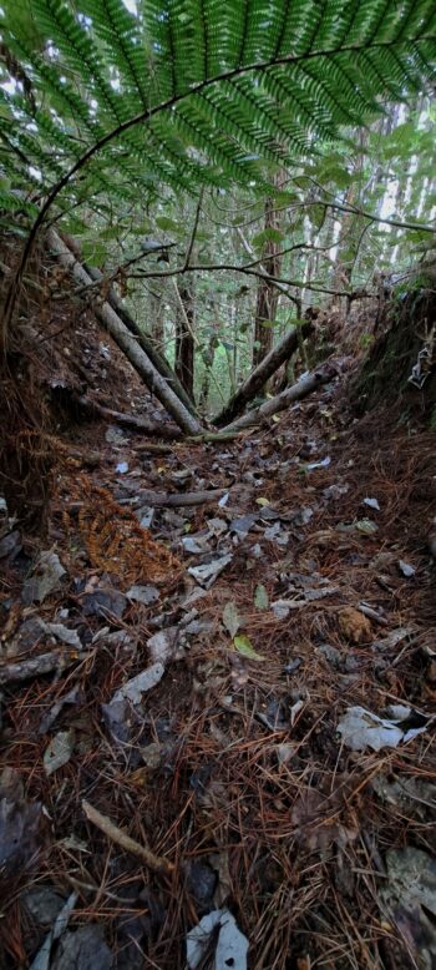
<question>0.09 metres of clearance, enough for the fallen log near (127, 340)? Answer yes or no.</question>
<answer>No</answer>
<question>Please tell me the depth of the fallen log near (127, 340) as seen from the camera. No need to be exact.</question>
<answer>3.6 metres</answer>
